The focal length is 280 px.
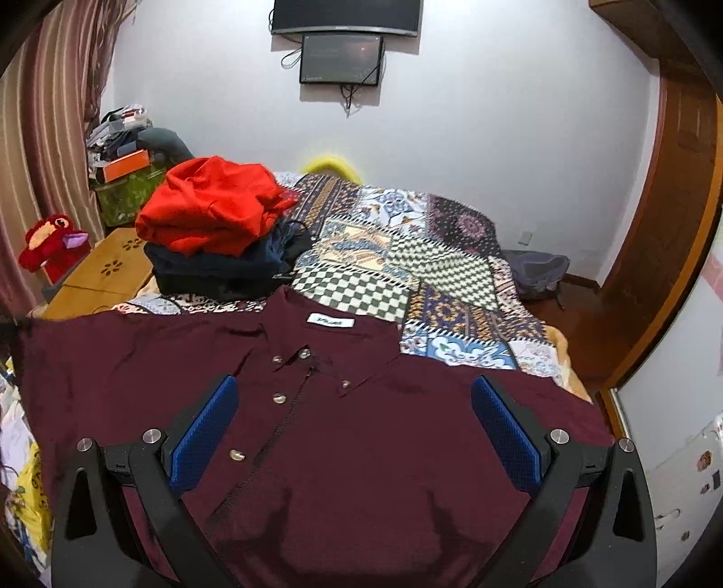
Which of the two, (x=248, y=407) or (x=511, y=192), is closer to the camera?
(x=248, y=407)

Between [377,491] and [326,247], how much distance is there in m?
0.46

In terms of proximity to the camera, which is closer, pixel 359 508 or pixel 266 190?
pixel 359 508

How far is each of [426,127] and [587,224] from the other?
1.28 meters

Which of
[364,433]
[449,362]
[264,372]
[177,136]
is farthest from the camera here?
[177,136]

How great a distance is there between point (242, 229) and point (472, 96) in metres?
1.39

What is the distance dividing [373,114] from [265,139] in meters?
0.60

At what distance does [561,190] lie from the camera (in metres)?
1.26

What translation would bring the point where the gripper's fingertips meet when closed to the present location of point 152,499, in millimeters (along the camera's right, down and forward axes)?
(-49, 11, -89)

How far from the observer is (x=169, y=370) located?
0.910ft

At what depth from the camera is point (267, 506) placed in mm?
168

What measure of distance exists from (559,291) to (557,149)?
0.91 m

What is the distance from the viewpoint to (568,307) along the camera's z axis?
138.8 cm

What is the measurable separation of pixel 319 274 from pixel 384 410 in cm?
26.3

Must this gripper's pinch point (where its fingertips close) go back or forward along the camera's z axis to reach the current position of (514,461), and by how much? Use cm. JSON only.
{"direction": "back", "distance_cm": 6.1}

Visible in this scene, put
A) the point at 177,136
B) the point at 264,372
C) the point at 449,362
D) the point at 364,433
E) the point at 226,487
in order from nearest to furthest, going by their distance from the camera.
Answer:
the point at 226,487
the point at 364,433
the point at 264,372
the point at 449,362
the point at 177,136

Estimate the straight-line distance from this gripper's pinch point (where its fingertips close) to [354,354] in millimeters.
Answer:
216

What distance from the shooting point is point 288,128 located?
1270 millimetres

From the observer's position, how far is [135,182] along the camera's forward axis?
1056 millimetres

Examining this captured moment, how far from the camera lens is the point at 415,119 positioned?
1.18 m

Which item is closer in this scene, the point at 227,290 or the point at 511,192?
the point at 227,290

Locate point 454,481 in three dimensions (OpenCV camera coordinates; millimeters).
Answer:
(94, 168, 205)

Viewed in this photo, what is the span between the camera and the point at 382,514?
0.590 ft

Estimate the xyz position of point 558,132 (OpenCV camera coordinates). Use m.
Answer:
(1.166, -0.943, 1.039)

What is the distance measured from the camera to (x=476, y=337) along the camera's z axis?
439mm

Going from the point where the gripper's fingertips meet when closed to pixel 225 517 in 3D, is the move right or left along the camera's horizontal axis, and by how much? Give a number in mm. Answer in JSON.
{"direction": "left", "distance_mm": 94}

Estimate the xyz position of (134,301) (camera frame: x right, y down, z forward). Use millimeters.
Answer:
(-393, 3, 392)
